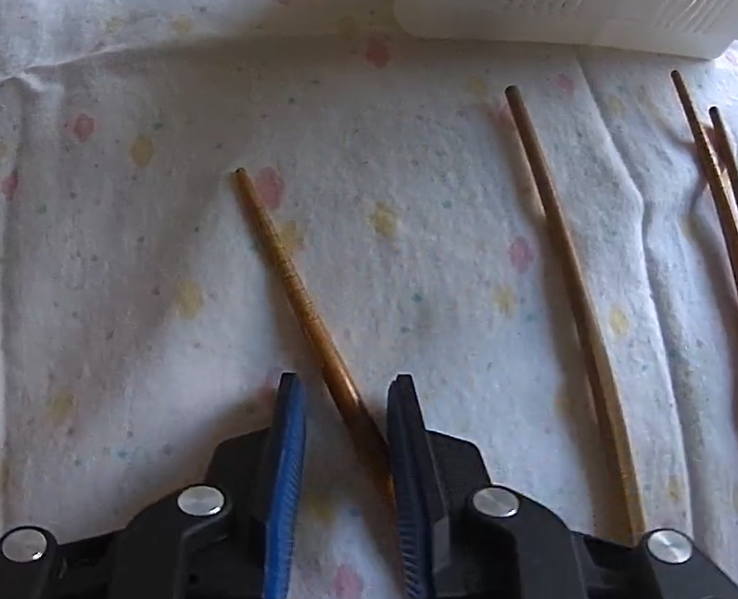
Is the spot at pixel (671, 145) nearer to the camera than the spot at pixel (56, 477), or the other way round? spot at pixel (56, 477)
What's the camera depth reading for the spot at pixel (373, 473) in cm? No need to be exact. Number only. 13
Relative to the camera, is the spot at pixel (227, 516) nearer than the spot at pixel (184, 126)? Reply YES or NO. YES
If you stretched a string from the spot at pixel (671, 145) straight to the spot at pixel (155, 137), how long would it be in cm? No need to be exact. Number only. 16
